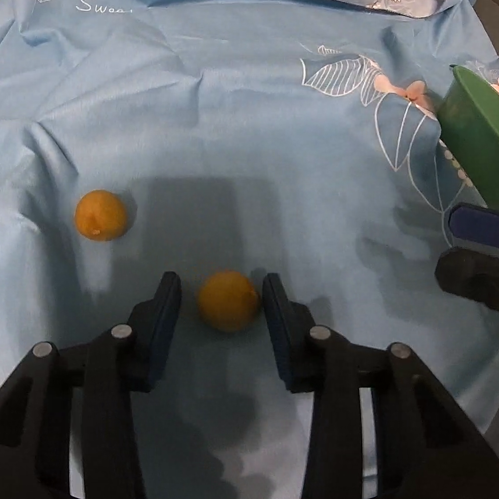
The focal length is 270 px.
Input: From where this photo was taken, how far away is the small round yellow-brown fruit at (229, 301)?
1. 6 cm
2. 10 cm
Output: 2.
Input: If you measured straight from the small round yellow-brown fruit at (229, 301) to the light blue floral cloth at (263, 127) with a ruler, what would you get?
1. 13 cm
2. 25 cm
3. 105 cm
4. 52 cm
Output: 1.
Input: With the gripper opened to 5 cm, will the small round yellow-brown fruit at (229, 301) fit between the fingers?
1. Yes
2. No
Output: 1.
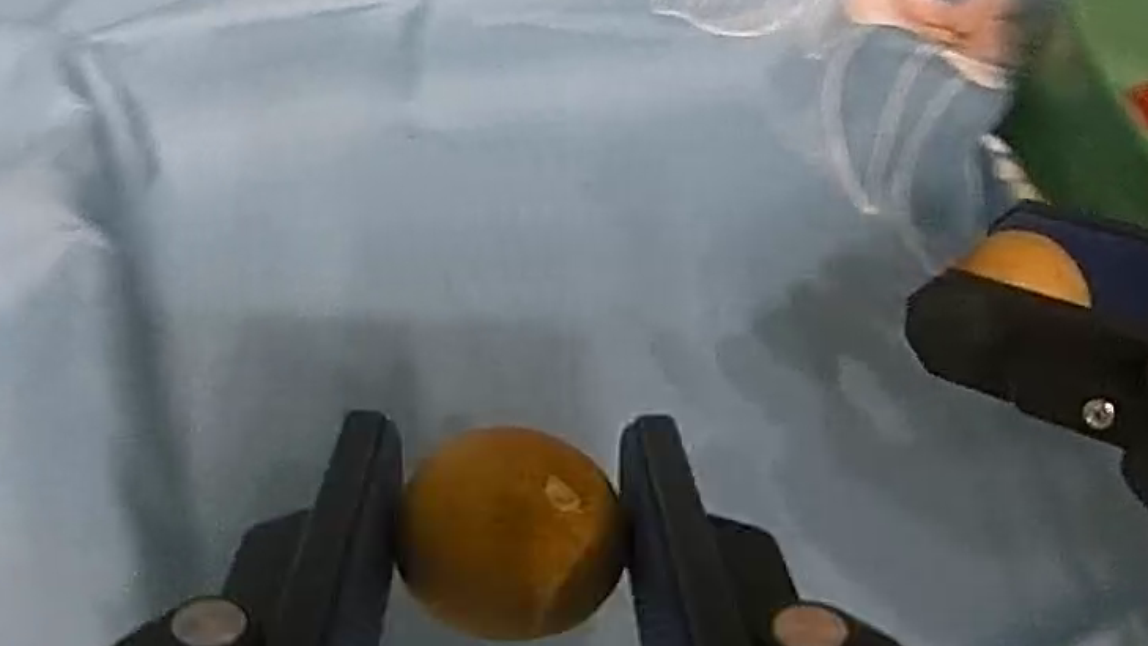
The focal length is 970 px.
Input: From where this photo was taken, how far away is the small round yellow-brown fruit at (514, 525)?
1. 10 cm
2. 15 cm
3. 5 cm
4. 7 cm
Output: 1.
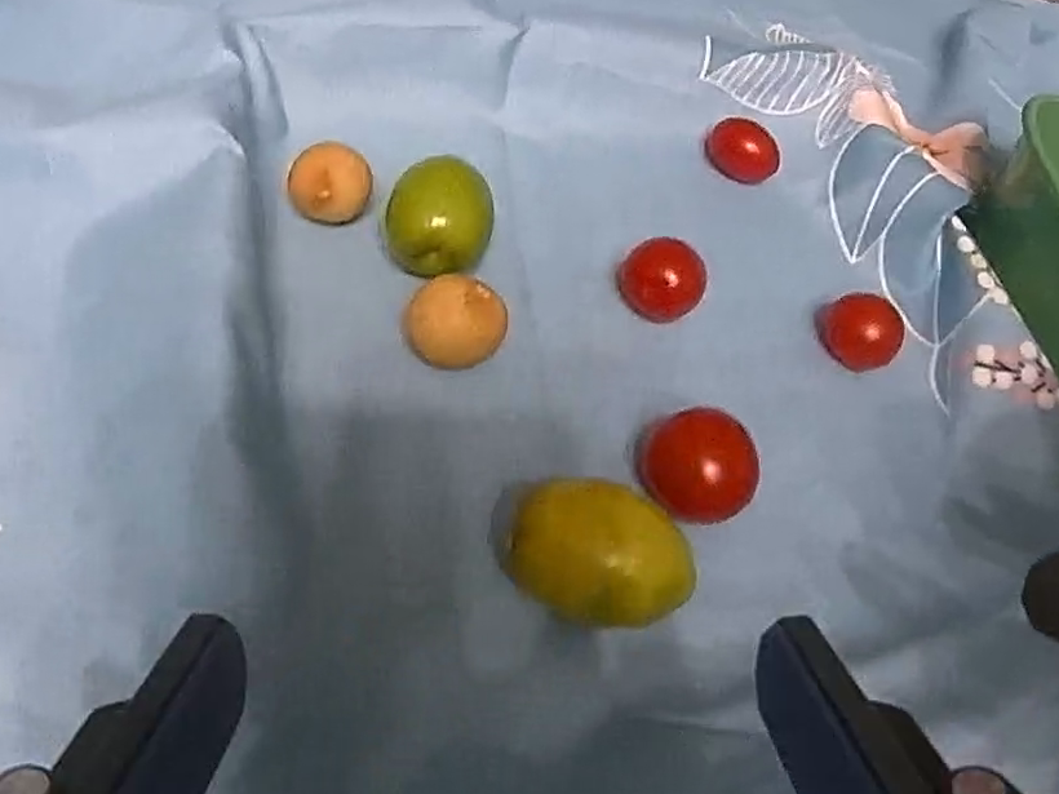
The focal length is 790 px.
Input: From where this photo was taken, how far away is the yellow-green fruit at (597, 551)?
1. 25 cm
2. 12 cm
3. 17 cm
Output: 3.
